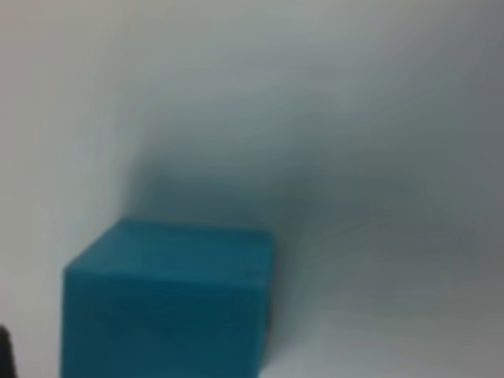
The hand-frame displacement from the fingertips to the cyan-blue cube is 1.7 cm to the left, 0.4 cm up and 0.1 cm forward.
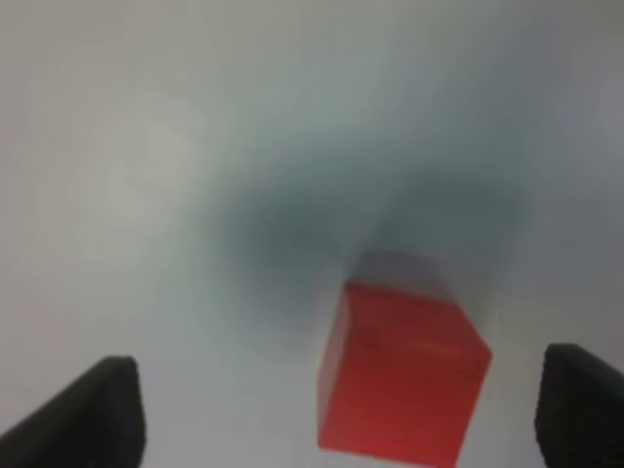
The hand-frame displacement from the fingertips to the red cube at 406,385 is 2.3 cm to the right, 2.5 cm down and 3.1 cm forward.
